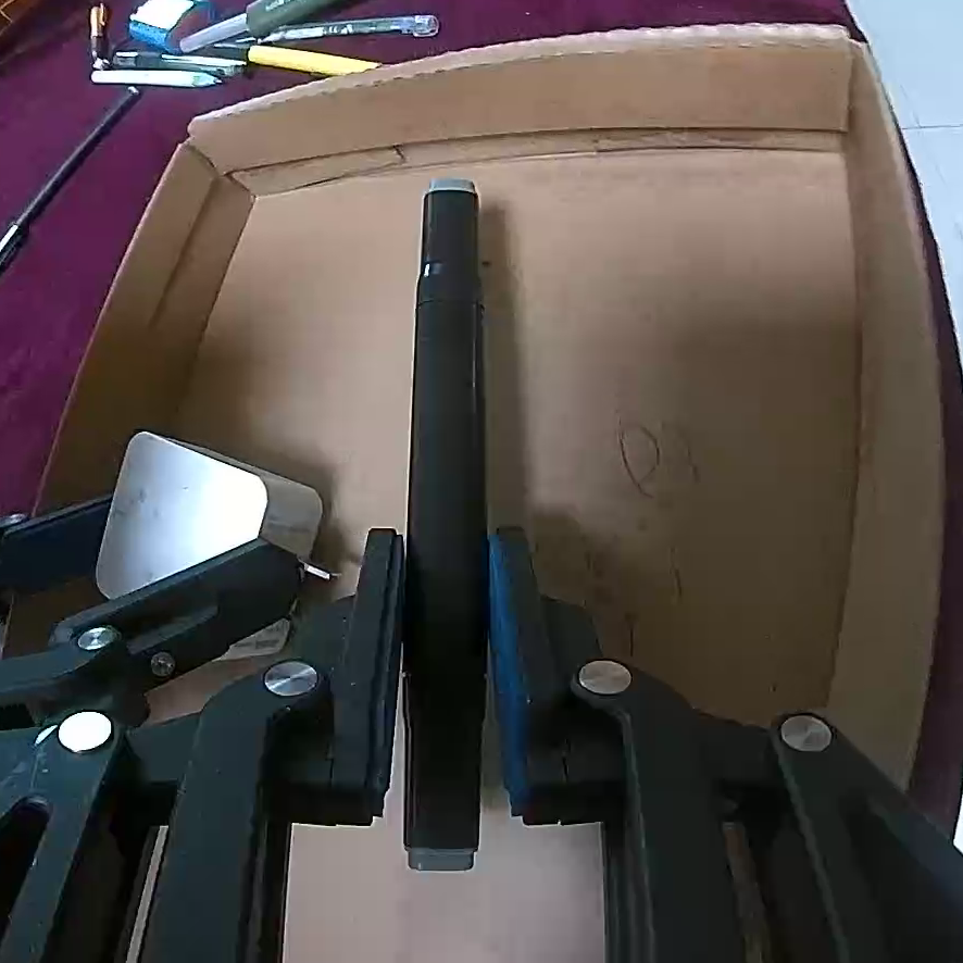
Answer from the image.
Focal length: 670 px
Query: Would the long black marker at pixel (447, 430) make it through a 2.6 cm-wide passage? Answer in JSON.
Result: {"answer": true}
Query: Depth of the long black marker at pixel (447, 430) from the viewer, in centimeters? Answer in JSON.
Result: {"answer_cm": 12.9}
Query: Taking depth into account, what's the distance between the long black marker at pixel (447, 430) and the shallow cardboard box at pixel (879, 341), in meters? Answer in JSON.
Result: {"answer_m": 0.089}
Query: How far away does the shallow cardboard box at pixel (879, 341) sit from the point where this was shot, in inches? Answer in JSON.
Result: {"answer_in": 4.4}
